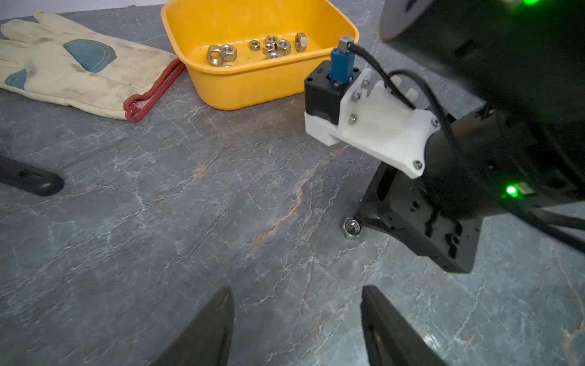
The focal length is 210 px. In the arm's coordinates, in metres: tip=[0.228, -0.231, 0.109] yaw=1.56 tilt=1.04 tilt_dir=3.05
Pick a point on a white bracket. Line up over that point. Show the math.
White bracket: pixel (391, 131)
Spot straight below the gripper: (279, 307)
Offset right in the picture ≈ 0.058 m
Offset up in the picture ≈ 0.086 m
Picture right, in the arm's axes = (cos(yaw), sin(yaw)) = (cos(1.56), sin(1.56)) = (0.011, 1.000)
Picture up, in the arm's axes = (-sin(yaw), cos(yaw)) = (-1.000, 0.011)
Move = offset right * picture right + offset up * picture up = 0.058 * (0.011, 1.000) + 0.086 * (-1.000, 0.011) = (-0.085, 0.059) m
New position = tip + move = (0.228, -0.231) + (-0.085, 0.059) = (0.143, -0.172) m
Distance to move = sqrt((-0.085)^2 + 0.059^2) = 0.103 m
Lined up before moving (within 0.02 m)? 0.103 >= 0.02, so no
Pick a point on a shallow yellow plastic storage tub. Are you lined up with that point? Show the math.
Shallow yellow plastic storage tub: pixel (202, 23)
Spot straight below the gripper: (279, 307)
Offset right in the picture ≈ -0.132 m
Offset up in the picture ≈ 0.339 m
Picture right, in the arm's axes = (cos(yaw), sin(yaw)) = (cos(1.56), sin(1.56)) = (0.011, 1.000)
Picture up, in the arm's axes = (-sin(yaw), cos(yaw)) = (-1.000, 0.011)
Move = offset right * picture right + offset up * picture up = -0.132 * (0.011, 1.000) + 0.339 * (-1.000, 0.011) = (-0.340, -0.128) m
New position = tip + move = (0.228, -0.231) + (-0.340, -0.128) = (-0.112, -0.359) m
Distance to move = sqrt((-0.340)^2 + (-0.128)^2) = 0.363 m
Lined up (within 0.02 m)? 0.363 >= 0.02, so no
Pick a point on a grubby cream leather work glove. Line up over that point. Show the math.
Grubby cream leather work glove: pixel (65, 65)
Spot straight below the gripper: (279, 307)
Offset right in the picture ≈ -0.274 m
Offset up in the picture ≈ 0.237 m
Picture right, in the arm's axes = (cos(yaw), sin(yaw)) = (cos(1.56), sin(1.56)) = (0.011, 1.000)
Picture up, in the arm's axes = (-sin(yaw), cos(yaw)) = (-1.000, 0.011)
Move = offset right * picture right + offset up * picture up = -0.274 * (0.011, 1.000) + 0.237 * (-1.000, 0.011) = (-0.240, -0.271) m
New position = tip + move = (0.228, -0.231) + (-0.240, -0.271) = (-0.012, -0.502) m
Distance to move = sqrt((-0.240)^2 + (-0.271)^2) = 0.362 m
Lined up before moving (within 0.02 m)? 0.362 >= 0.02, so no
